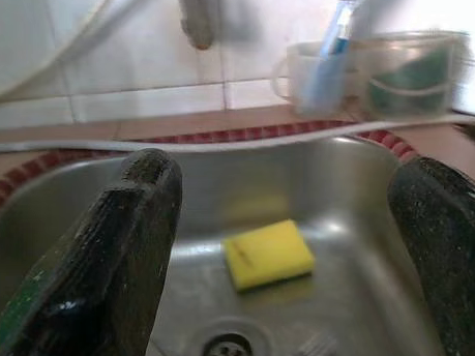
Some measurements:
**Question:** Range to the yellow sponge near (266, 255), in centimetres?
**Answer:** Looks like 49.0 centimetres.

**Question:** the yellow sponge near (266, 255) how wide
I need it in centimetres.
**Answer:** About 9.4 centimetres, judging by the image.

